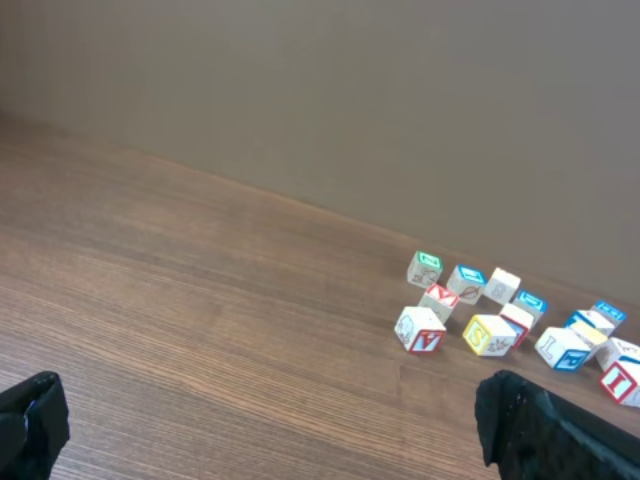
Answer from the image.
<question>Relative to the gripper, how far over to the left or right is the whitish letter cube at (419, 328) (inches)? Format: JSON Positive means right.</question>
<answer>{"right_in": 4.9}</answer>
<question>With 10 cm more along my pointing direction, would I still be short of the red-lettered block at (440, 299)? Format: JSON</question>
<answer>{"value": true}</answer>
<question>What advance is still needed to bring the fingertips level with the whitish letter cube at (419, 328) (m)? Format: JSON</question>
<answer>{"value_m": 0.241}</answer>
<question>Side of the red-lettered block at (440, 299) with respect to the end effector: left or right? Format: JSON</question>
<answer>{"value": "right"}</answer>
